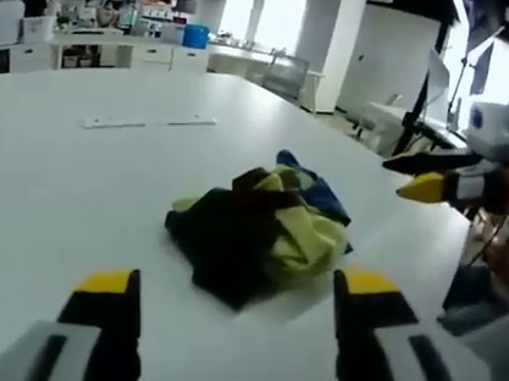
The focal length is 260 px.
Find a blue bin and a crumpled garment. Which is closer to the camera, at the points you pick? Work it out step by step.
Blue bin: at (195, 36), depth ≈ 242.6 cm
Crumpled garment: at (261, 225), depth ≈ 23.4 cm
Depths: 23.4 < 242.6
Closer to the camera: crumpled garment
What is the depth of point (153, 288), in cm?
19.9
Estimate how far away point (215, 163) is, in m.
0.425
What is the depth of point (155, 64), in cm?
221.5
